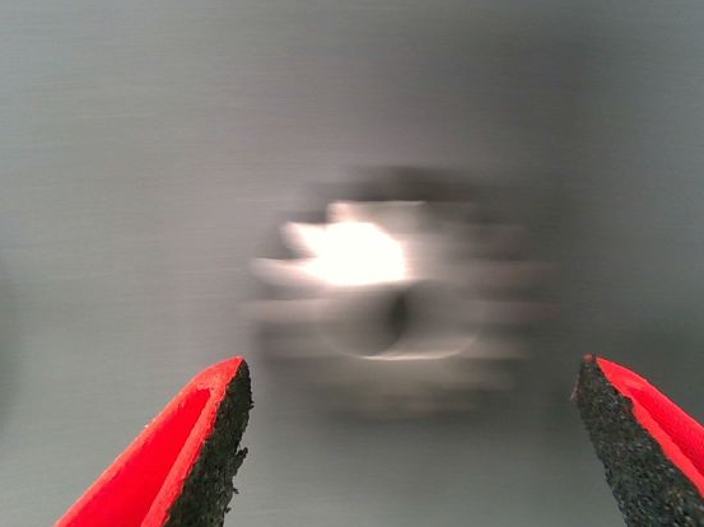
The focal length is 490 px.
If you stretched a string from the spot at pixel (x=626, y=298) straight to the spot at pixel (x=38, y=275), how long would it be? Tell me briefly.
Around 13.1 cm, point to point.

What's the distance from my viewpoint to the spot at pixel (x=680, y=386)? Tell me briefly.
11.5 cm from the camera.

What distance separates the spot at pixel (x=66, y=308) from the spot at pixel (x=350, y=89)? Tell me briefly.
8.0 cm

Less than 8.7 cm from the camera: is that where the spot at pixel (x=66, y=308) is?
No.

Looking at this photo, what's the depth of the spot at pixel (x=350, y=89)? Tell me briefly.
9.3 cm, roughly.

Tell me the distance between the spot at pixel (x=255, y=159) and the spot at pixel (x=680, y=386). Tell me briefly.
My estimate is 11.2 cm.

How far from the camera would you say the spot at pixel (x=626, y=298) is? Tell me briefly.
About 10.7 cm.

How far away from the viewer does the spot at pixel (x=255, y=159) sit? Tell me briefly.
Estimated at 9.9 cm.

